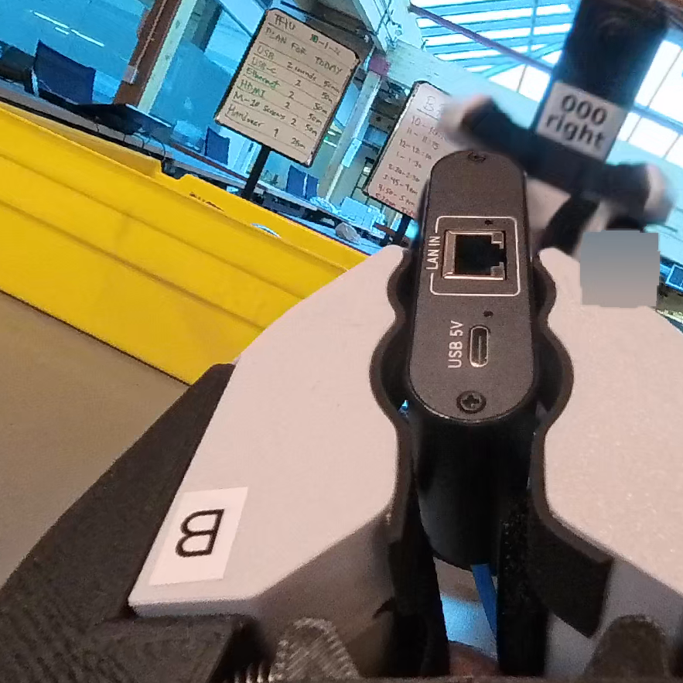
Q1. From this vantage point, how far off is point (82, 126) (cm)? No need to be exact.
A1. Maybe 265 centimeters.

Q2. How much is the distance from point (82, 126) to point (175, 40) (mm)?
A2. About 2448 millimeters, straight-line.

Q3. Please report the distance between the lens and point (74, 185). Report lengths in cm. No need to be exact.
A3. Roughly 40 centimeters.

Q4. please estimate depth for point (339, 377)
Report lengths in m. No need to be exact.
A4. It's about 0.09 meters away.

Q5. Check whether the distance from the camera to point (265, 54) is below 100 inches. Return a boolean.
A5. True

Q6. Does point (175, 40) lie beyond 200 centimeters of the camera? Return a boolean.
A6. True

